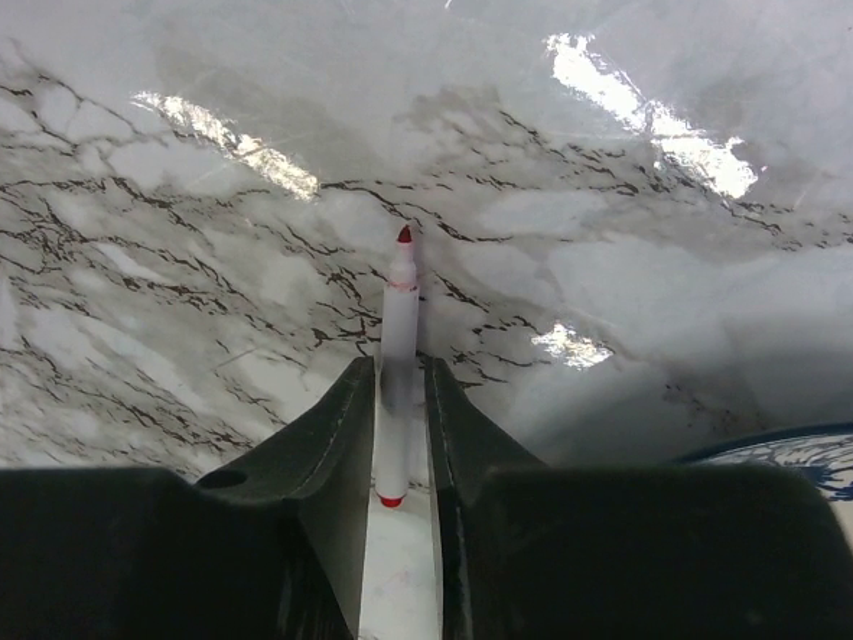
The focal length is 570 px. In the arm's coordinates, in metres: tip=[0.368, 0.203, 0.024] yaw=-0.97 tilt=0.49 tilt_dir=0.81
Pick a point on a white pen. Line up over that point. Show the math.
White pen: pixel (400, 293)
Spot straight below the gripper: (400, 366)
Offset right in the image ≈ 0.001 m
Offset up in the image ≈ 0.021 m
Image right, in the arm's axes = (cos(yaw), sin(yaw)) = (cos(-0.97), sin(-0.97)) = (0.565, -0.825)
Image up, in the arm's axes = (-sin(yaw), cos(yaw)) = (0.825, 0.565)
Move = offset right * image right + offset up * image up = 0.001 * (0.565, -0.825) + 0.021 * (0.825, 0.565) = (0.018, 0.011) m
Goal = tip + move = (0.368, 0.203) + (0.018, 0.011) = (0.386, 0.214) m
Length of the move = sqrt(0.018^2 + 0.011^2) = 0.021 m
Lined up before moving (within 0.02 m)? 0.021 >= 0.02, so no
